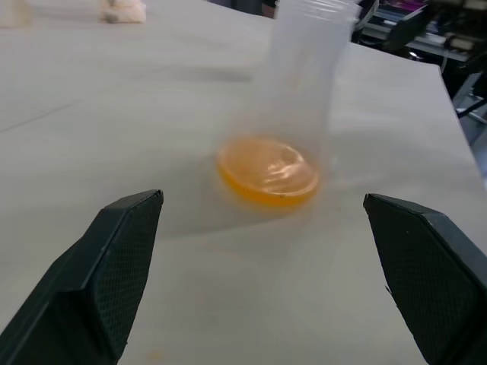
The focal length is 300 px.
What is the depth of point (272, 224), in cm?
19.8
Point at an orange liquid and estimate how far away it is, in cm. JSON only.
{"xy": [281, 169], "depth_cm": 23.9}
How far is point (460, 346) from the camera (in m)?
0.060
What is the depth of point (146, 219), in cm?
8.4
